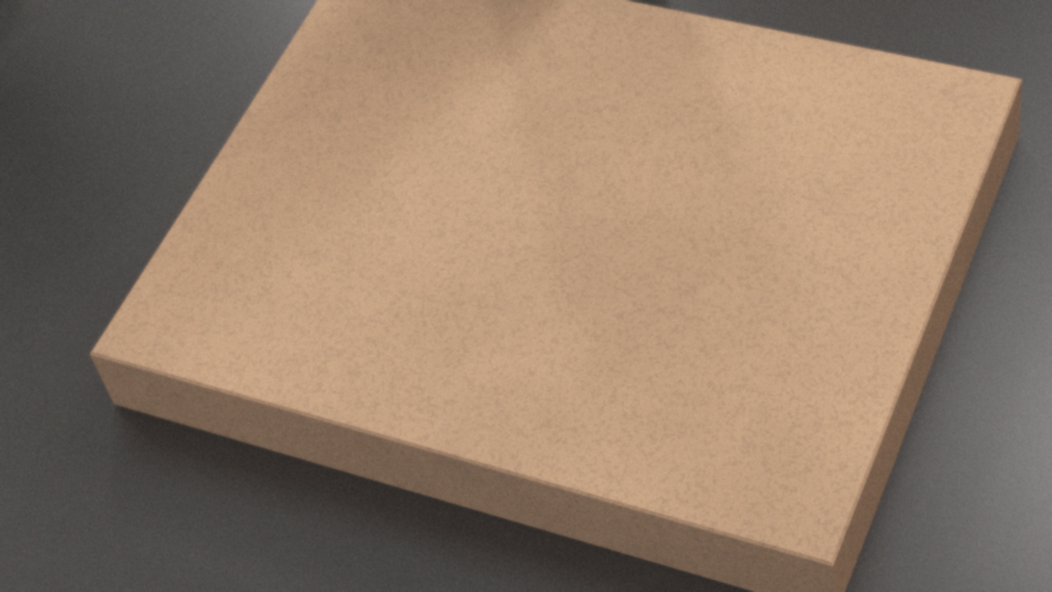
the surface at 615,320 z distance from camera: 66 cm
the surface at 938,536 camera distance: 63 cm
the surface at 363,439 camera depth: 65 cm
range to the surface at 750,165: 69 cm
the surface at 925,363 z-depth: 65 cm
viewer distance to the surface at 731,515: 61 cm
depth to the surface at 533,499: 63 cm
